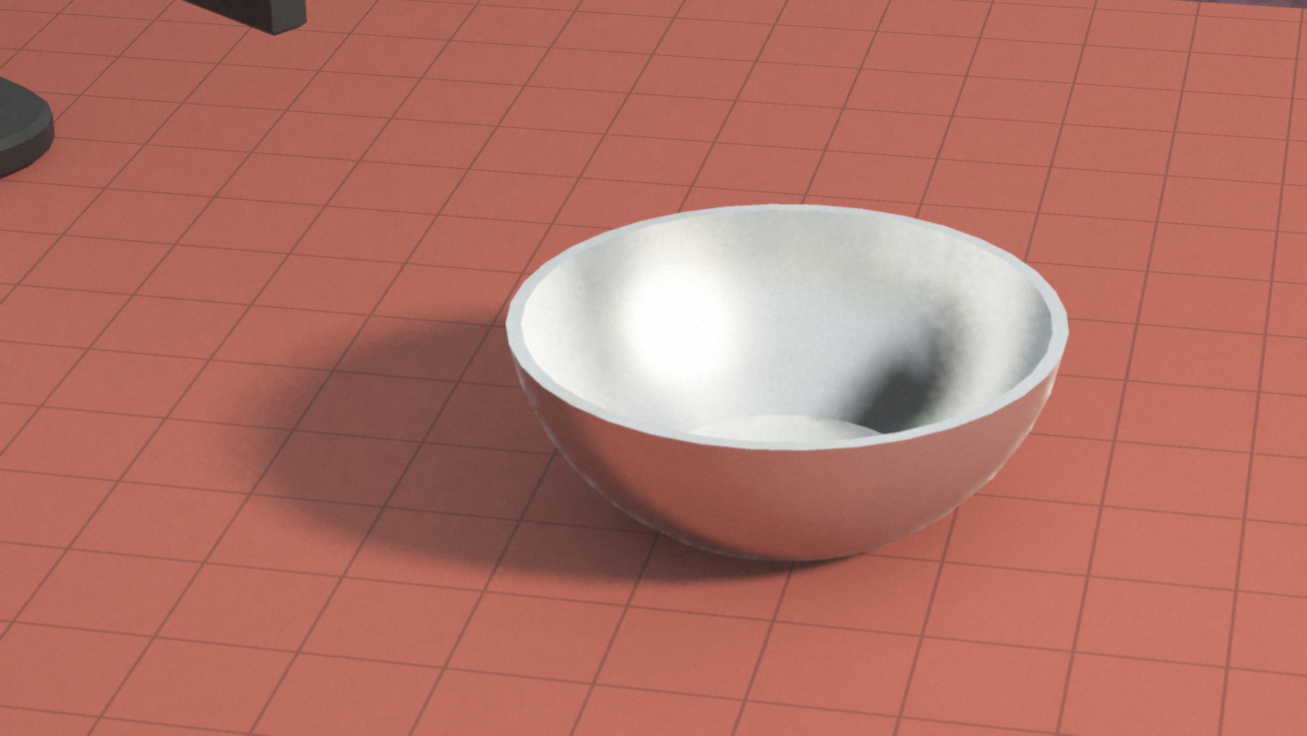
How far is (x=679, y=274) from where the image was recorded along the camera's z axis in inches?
26.62

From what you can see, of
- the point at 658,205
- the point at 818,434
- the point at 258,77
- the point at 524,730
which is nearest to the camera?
the point at 524,730

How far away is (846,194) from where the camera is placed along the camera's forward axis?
78.5 cm

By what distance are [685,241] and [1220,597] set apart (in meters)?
0.14

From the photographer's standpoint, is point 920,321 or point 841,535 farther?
point 920,321

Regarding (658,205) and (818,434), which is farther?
(658,205)

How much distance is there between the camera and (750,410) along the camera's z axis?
67.4 cm

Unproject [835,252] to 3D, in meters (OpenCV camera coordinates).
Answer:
(0.038, -0.024, 0.679)

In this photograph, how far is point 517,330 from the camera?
24.76 inches

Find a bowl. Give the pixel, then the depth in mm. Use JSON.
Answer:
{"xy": [786, 369], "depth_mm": 678}

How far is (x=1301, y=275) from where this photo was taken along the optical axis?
74.2 cm

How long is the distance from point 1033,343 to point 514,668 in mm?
124

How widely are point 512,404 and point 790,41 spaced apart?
22.0 cm

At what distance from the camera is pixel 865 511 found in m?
0.60

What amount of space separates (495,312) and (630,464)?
0.450ft

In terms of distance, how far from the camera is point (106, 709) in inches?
23.03

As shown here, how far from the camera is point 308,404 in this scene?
69.0 cm

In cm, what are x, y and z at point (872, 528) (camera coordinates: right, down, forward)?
(4.0, 3.0, 60.5)
